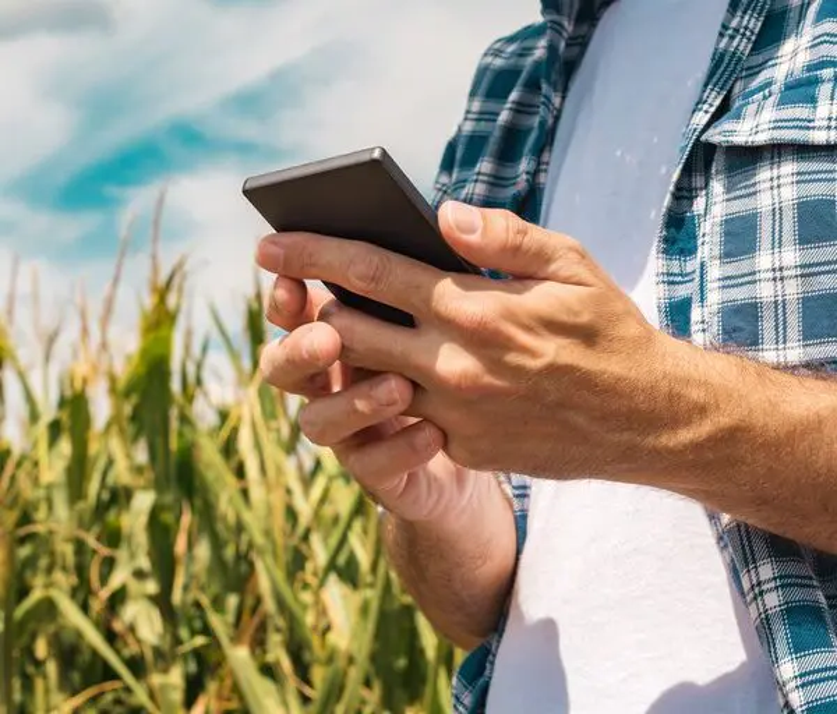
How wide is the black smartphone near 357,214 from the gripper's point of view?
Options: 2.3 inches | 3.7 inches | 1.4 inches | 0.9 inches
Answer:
2.3 inches
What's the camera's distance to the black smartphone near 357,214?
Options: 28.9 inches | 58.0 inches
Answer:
28.9 inches
